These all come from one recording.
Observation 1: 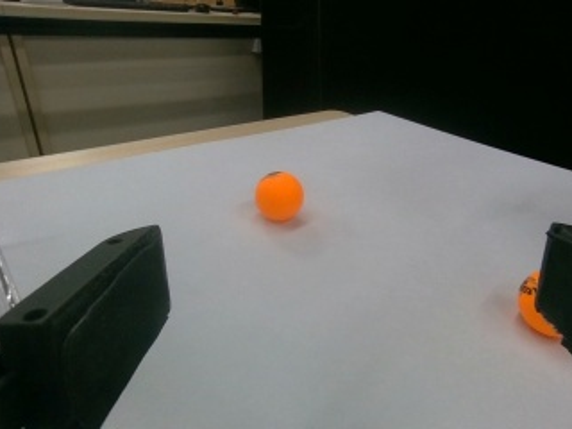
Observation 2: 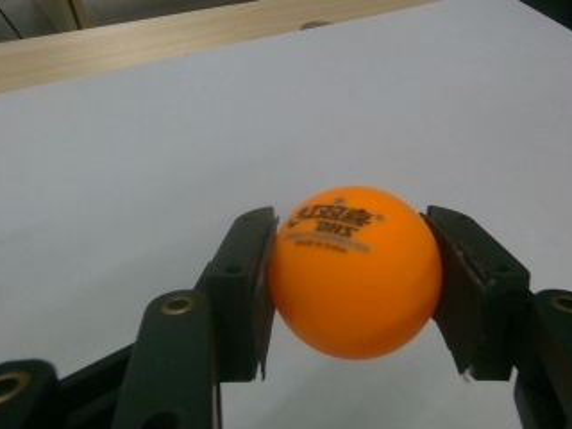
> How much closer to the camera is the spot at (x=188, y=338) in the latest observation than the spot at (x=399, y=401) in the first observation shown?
12 cm
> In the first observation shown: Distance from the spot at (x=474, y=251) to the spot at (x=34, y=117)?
146 cm
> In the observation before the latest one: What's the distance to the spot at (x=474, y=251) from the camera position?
30 cm
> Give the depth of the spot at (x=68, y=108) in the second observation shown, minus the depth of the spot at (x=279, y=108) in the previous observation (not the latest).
-126 cm
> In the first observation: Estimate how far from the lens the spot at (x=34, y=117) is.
133 cm
